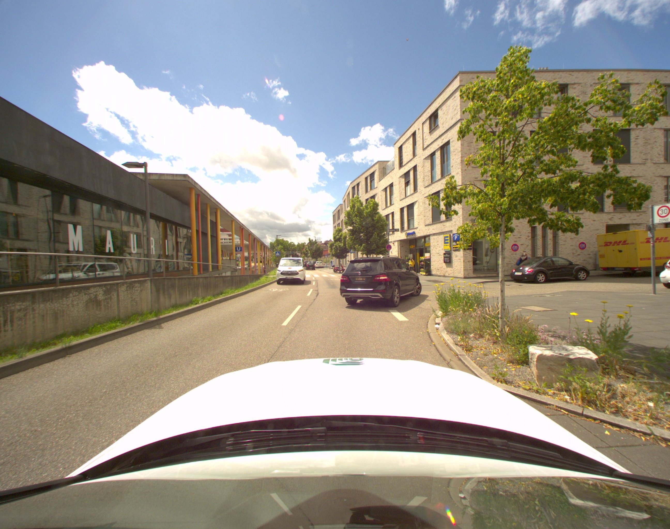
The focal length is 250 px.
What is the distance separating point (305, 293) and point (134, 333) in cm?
782

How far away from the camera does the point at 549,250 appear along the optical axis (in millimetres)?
18002

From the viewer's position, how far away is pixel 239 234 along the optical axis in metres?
39.1

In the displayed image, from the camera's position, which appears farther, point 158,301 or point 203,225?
point 203,225

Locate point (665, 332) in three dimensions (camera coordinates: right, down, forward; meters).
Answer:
(5.72, 1.19, 4.39)

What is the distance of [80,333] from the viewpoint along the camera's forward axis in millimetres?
5144

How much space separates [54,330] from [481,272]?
20411 millimetres

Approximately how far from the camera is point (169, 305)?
7.95m

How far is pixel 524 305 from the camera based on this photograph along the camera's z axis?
24.5 feet

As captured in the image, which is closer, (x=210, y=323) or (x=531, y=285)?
(x=210, y=323)

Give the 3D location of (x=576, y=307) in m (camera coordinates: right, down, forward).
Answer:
(6.45, 1.20, 6.82)

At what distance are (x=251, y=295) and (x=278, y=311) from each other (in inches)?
170

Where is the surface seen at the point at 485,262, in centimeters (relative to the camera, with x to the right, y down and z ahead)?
(1053, -3, 1812)

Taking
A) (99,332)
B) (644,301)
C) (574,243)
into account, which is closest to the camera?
(99,332)

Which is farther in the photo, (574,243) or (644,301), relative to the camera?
(574,243)

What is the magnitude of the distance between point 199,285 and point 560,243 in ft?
75.3

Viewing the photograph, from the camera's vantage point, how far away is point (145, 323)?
5.78 m

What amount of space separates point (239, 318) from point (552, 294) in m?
11.5

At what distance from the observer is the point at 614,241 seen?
15166 millimetres

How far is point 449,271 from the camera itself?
1959 centimetres

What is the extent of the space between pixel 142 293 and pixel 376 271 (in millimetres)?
6725

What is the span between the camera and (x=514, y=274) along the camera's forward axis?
1504 centimetres

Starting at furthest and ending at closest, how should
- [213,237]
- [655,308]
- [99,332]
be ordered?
1. [213,237]
2. [655,308]
3. [99,332]
